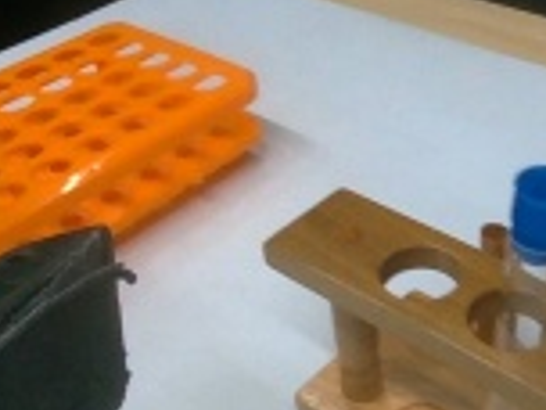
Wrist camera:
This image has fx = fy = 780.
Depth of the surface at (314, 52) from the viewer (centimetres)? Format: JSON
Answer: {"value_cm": 51.4}
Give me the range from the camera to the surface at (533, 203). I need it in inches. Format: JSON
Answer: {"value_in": 6.5}
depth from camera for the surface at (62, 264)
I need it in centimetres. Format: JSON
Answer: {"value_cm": 8.2}
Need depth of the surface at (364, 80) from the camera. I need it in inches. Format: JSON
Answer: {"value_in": 18.7}
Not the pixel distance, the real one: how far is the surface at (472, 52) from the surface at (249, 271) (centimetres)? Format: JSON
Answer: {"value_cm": 22.7}
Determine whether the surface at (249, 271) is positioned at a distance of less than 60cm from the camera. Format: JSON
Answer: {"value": true}
